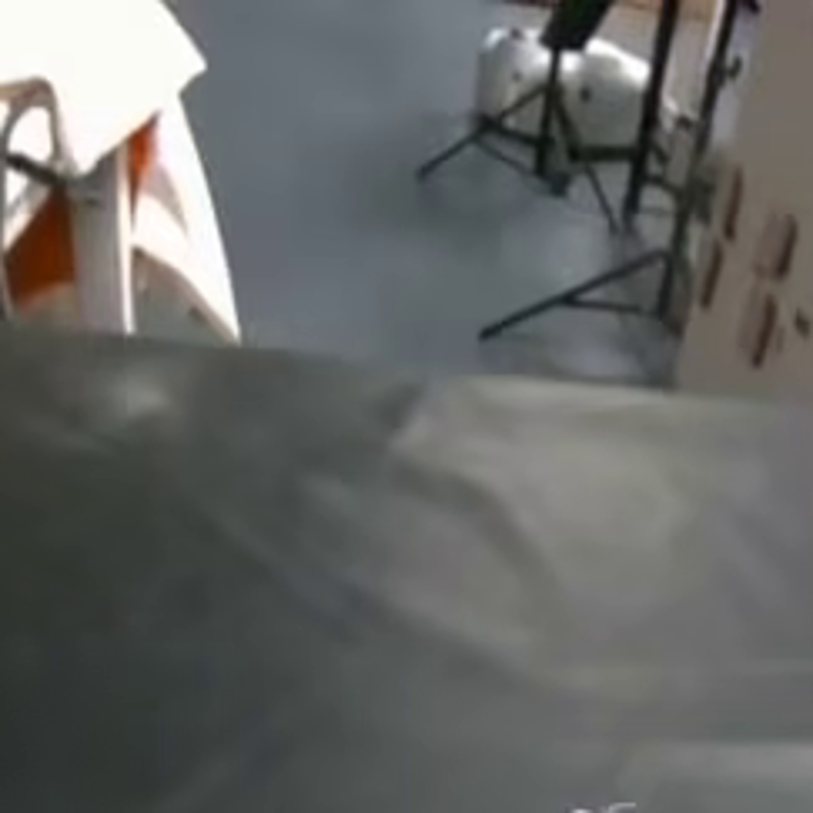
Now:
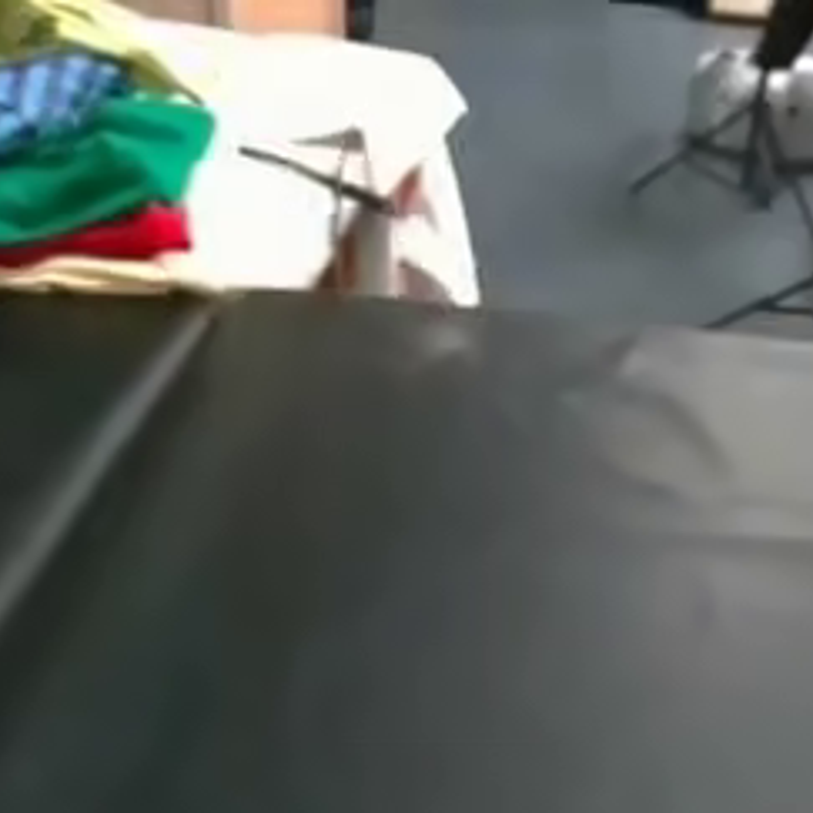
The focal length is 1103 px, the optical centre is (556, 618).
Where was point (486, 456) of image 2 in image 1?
[184, 598]
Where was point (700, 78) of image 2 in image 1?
[490, 56]
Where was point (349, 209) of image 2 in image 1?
[20, 187]
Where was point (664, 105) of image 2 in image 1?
[452, 83]
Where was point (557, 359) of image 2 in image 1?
[304, 423]
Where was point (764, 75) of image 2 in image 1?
[556, 56]
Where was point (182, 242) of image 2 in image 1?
out of view
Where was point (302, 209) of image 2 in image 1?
out of view
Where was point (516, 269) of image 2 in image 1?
[294, 254]
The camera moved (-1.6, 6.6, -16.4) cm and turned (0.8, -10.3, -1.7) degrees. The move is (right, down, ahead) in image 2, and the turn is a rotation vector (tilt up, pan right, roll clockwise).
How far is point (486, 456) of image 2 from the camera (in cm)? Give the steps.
In image 1: (184, 598)
Lens distortion: small
Without the rotation = (184, 598) rotated by (-0.8, 10.3, 1.7) degrees = (395, 606)
Disparity in y = 606 − 456 = 150 px
Pixels from centre = 606 − 618 = -12 px
Depth = (focal length × move down − pixels from centre × move ahead) / disparity = (1103 × 6.6 − (-12) × (-16.4)) / 150 = (7279.8 − 196.8) / 150 = 7083 / 150 = 47.2 cm
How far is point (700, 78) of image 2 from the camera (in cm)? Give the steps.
In image 1: (490, 56)
Lens distortion: small
Without the rotation = (490, 56) rotated by (-0.8, 10.3, 1.7) degrees = (705, 73)
Disparity in x = 705 − 700 = 5 px, too small to triangulate
Depth by eye ≈ 369.6 cm
